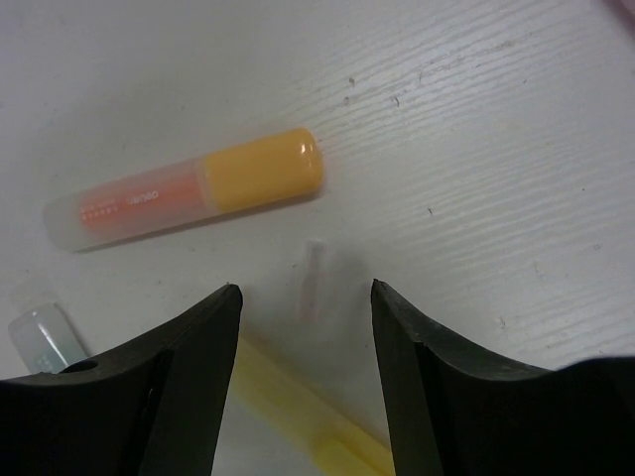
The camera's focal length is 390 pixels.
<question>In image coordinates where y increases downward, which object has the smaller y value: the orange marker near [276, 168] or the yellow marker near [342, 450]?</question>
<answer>The orange marker</answer>
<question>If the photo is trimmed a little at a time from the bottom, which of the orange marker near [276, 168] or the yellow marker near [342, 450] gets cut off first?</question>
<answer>The yellow marker</answer>
